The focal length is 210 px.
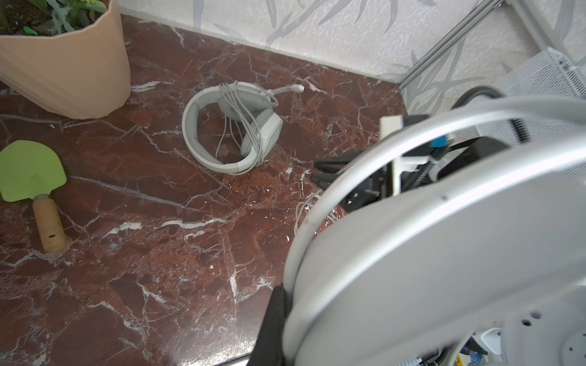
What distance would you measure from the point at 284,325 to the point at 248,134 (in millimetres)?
374

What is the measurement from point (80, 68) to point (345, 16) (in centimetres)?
64.5

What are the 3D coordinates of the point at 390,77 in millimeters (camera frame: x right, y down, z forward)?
(411, -408, 858)

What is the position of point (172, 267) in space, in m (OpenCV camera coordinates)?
(-0.215, 0.143, 0.369)

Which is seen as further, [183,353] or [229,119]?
[229,119]

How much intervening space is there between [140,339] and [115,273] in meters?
0.105

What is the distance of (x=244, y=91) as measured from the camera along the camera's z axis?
1.403 feet

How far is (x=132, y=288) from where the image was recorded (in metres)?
0.339

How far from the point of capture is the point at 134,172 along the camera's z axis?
1.282ft

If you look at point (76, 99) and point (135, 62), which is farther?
point (135, 62)

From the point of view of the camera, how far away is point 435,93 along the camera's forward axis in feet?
2.602

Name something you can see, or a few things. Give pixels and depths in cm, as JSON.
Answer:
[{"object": "flower pot", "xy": [79, 63], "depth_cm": 28.0}, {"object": "grey headset", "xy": [231, 127], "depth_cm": 49.4}]

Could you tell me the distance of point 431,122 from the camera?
58 millimetres

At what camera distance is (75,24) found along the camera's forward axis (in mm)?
281

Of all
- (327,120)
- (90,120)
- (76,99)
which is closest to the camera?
(76,99)

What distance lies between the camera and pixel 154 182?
15.69 inches

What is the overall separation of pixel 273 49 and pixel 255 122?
369mm

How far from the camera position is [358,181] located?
2.70 inches
